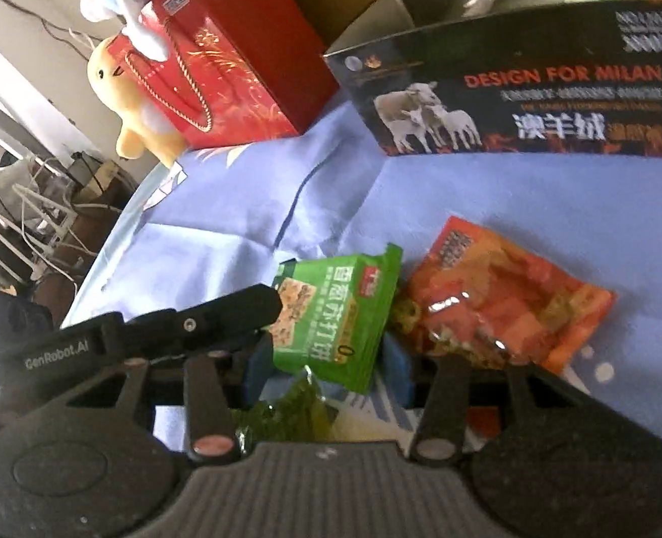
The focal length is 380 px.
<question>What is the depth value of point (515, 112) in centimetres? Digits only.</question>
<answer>16.4</answer>
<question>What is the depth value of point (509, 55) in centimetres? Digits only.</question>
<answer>13.8</answer>
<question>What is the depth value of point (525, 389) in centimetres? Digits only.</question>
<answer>7.4</answer>
